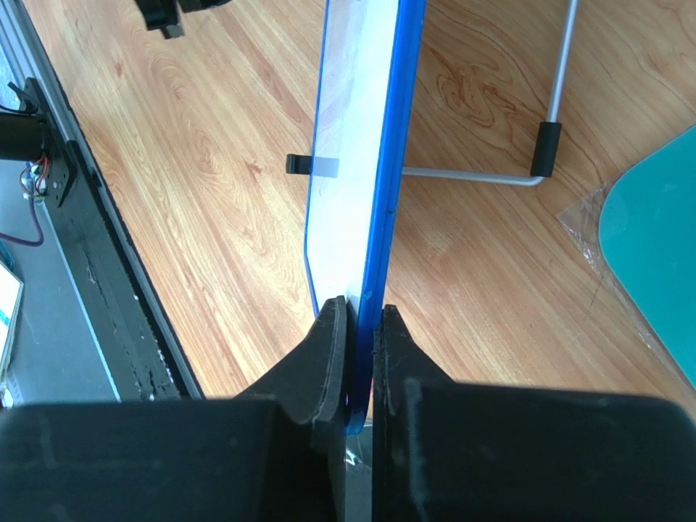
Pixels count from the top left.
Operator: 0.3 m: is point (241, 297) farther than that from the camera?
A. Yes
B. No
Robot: A
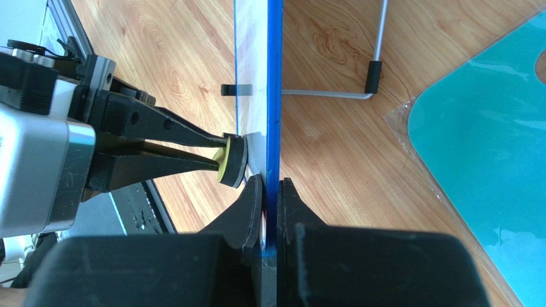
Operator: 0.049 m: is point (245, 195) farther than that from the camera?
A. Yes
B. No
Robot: A
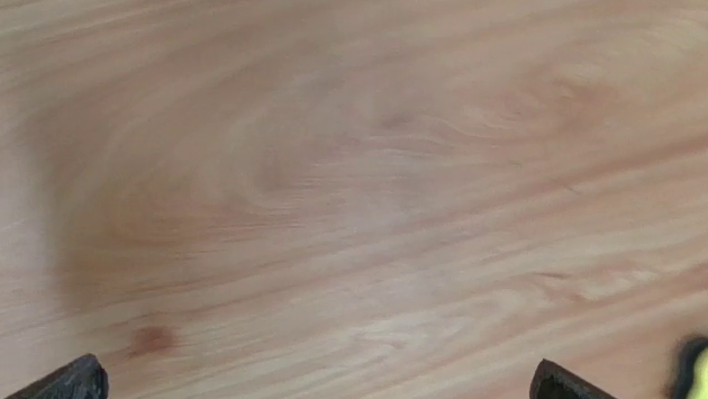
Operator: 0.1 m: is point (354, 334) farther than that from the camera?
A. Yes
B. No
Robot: A
